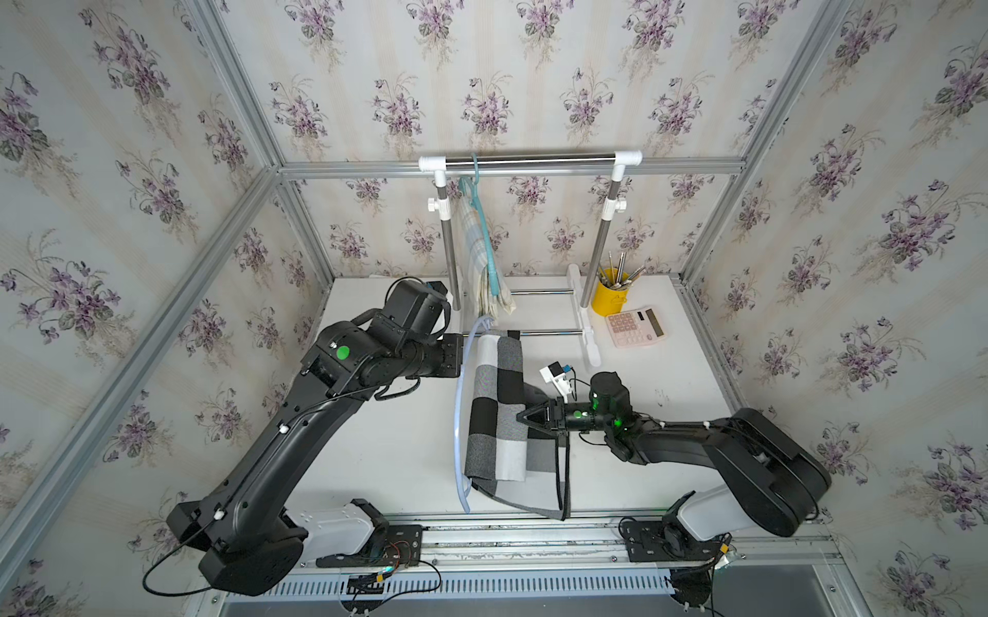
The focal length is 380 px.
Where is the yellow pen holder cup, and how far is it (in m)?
(610, 293), 1.055 m
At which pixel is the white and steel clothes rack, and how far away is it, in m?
(438, 166), 0.739 m
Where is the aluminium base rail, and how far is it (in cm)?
(518, 546), 76.0 cm
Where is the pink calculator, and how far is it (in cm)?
(642, 326), 108.0 cm
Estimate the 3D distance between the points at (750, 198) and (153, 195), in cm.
130.3
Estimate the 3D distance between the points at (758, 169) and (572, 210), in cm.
47.2
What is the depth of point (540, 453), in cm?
86.2
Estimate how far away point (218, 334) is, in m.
0.78
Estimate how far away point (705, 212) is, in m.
1.08
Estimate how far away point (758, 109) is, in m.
0.89
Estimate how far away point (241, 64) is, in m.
0.79
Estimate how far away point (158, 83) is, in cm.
64.1
